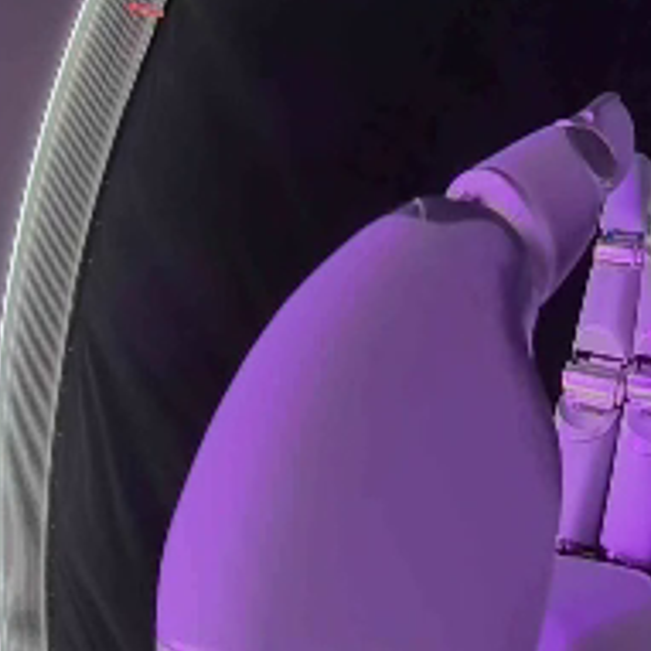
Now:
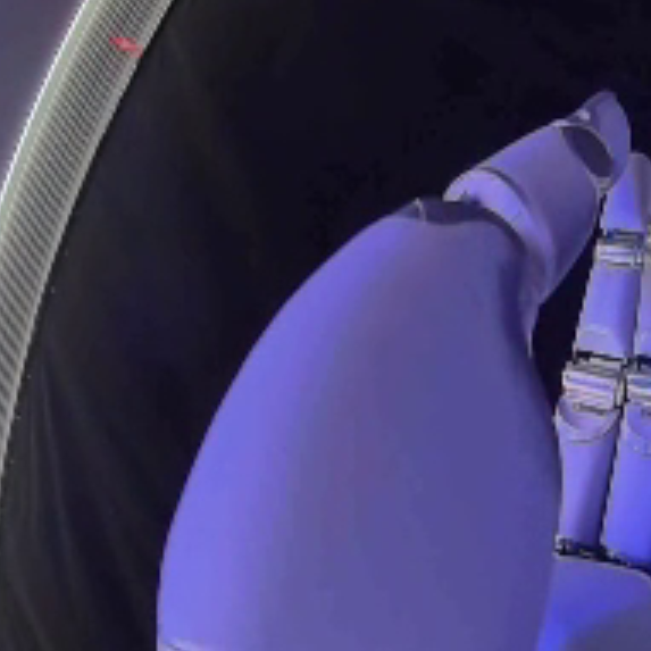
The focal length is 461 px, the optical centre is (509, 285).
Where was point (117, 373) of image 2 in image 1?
[160, 332]
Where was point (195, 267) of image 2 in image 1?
[231, 215]
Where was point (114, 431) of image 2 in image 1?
[161, 389]
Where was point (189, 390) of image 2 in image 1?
[233, 337]
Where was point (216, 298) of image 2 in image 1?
[254, 242]
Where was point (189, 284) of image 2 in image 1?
[226, 233]
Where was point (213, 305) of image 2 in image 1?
[251, 249]
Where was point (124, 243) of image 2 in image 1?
[157, 205]
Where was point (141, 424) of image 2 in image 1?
[187, 378]
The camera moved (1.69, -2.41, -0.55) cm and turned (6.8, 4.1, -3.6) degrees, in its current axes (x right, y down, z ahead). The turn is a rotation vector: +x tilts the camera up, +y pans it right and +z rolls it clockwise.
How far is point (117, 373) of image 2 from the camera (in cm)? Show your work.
Same point in image 1: (160, 332)
Lens distortion: too large to triangulate
Estimated depth ≈ 80.8 cm
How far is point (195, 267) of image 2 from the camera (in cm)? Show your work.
Same point in image 1: (231, 215)
Lens distortion: too large to triangulate
Estimated depth ≈ 80.0 cm
